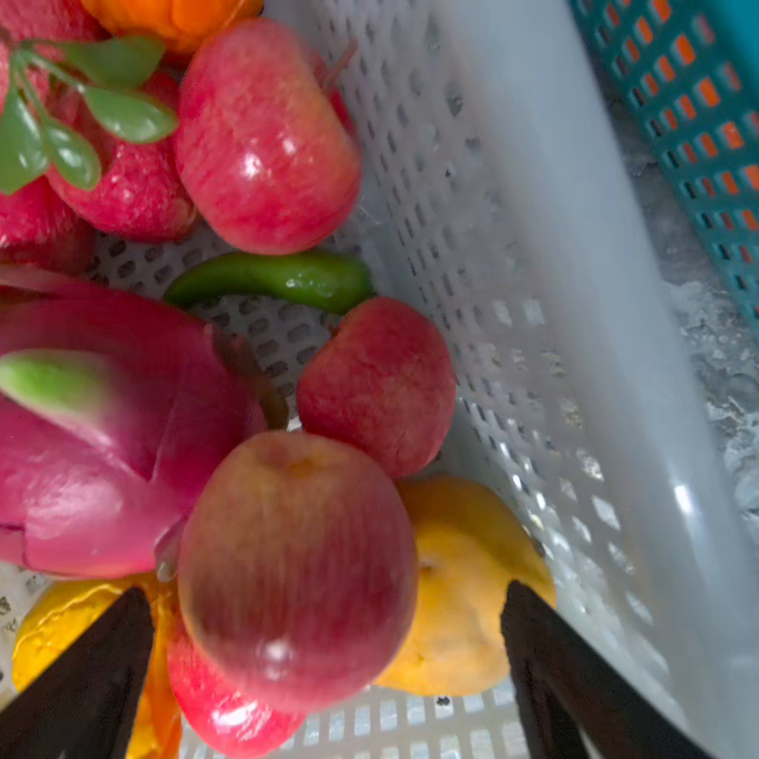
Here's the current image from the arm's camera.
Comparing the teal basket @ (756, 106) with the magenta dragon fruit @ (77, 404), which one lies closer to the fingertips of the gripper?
the magenta dragon fruit

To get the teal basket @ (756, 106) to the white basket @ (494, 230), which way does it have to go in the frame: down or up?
down

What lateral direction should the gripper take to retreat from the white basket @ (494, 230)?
left

